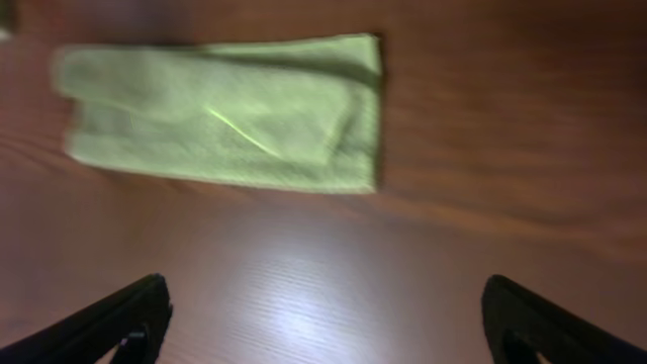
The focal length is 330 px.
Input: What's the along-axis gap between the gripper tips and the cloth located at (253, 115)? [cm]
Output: 21.2 cm
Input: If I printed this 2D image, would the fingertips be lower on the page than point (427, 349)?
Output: no
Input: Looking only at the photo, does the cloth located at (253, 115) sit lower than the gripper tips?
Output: no
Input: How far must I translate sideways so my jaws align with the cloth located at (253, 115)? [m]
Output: 0.060 m left
